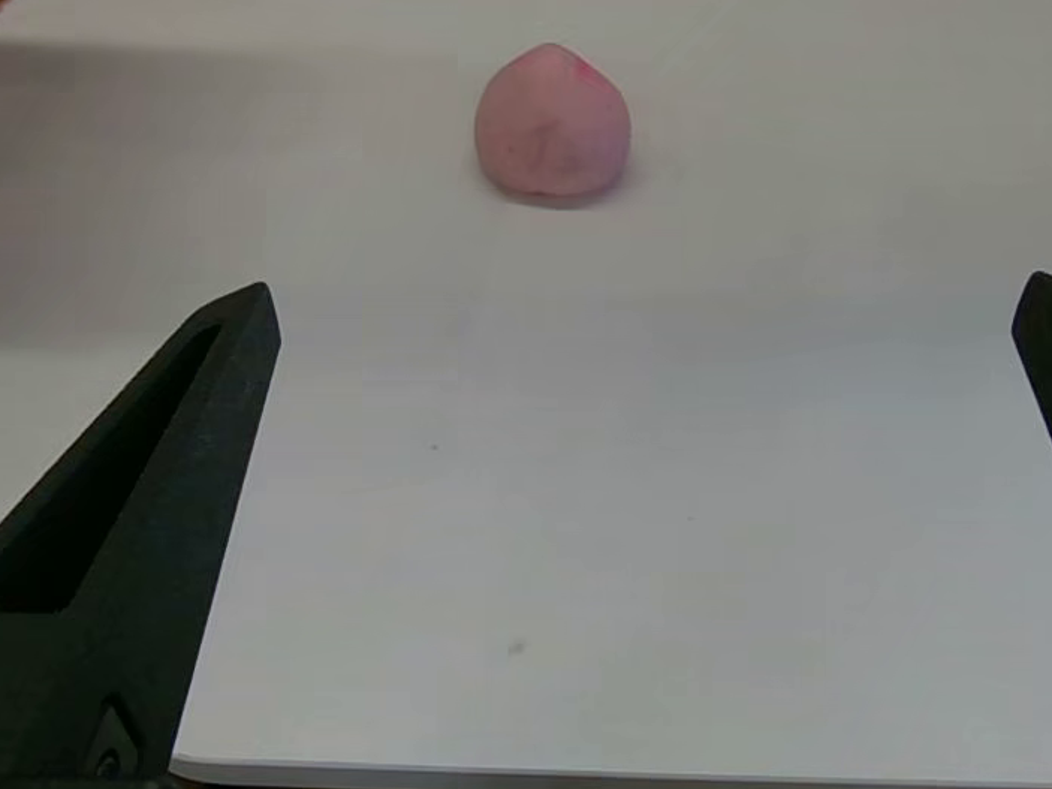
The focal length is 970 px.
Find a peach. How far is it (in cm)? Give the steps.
Pixel: (549, 123)
Opposite edges: (546, 205), (560, 46)
Apparent size = sqrt((560 - 546)**2 + (205 - 46)**2) = 160 px
Real size ~ 6.3 cm
Distance from the camera = focal length * real size / apparent size = 970 * 6.3 / 160 = 38.2 cm
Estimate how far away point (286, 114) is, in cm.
43.4
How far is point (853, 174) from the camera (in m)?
0.400
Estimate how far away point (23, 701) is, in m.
0.067
